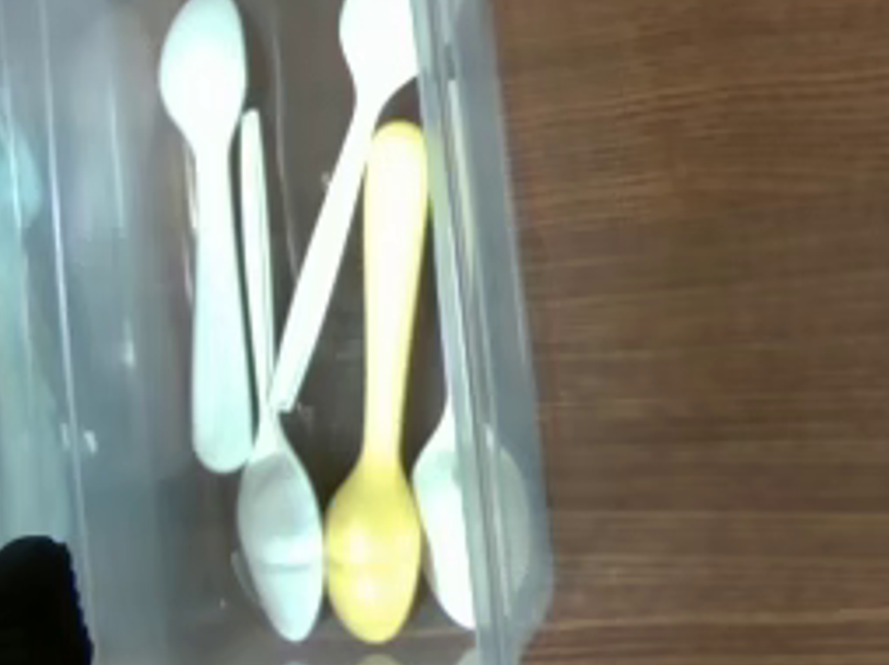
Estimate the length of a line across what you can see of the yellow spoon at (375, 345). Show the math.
True span ≈ 15.7 cm
Opposite edges: (370, 642), (380, 131)
Span in the image = √((380 - 370)² + (642 - 131)²) = 511 px
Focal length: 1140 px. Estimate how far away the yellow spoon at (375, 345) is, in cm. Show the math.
Distance = focal length × true span / span in the image = 1140 × 15.7 / 511 = 35.0 cm
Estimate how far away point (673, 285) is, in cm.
34.1
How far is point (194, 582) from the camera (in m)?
0.367
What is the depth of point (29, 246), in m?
0.315
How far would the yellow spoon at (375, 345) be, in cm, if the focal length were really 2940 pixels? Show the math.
Distance = focal length × true span / span in the image = 2940 × 15.7 / 511 = 90.3 cm
